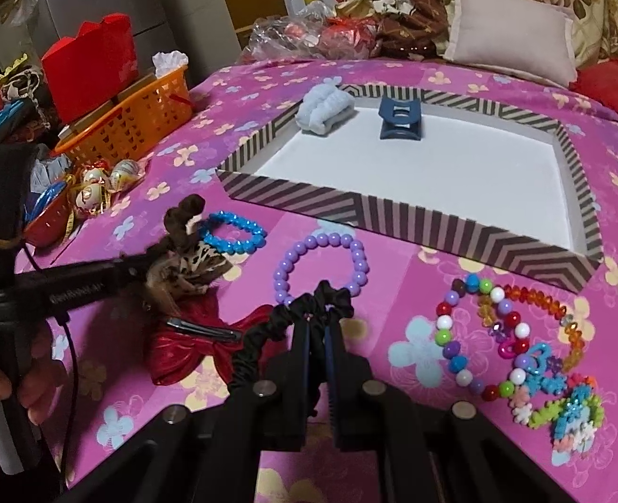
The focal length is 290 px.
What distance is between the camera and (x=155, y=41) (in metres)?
0.941

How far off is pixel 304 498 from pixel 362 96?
42.7cm

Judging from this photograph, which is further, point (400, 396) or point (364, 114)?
point (364, 114)

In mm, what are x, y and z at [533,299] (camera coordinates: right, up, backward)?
(146, -31, -144)

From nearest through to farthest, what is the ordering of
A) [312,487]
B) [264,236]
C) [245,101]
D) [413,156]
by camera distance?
[312,487] → [264,236] → [413,156] → [245,101]

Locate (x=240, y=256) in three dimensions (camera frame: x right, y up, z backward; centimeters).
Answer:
(-5.6, -0.4, -23.2)

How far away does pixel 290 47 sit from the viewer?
2.476 ft

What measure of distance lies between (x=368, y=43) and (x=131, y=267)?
872mm

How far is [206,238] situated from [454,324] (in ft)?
0.681

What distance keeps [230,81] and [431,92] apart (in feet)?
1.735

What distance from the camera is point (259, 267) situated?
21.9 cm

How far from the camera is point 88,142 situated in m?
0.369

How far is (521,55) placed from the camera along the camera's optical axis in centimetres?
47.9

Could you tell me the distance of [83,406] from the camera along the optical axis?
161 mm

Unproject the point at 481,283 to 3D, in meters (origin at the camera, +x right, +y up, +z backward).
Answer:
(0.105, -0.019, -0.153)

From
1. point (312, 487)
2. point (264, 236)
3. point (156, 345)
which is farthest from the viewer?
point (264, 236)

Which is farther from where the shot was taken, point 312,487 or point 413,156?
point 413,156

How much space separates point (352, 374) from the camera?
0.277 feet

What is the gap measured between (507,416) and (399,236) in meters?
0.142

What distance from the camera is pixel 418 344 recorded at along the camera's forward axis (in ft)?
0.502

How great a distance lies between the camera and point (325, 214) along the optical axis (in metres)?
0.231

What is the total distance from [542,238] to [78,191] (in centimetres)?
59.7

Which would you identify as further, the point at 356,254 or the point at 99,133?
the point at 99,133
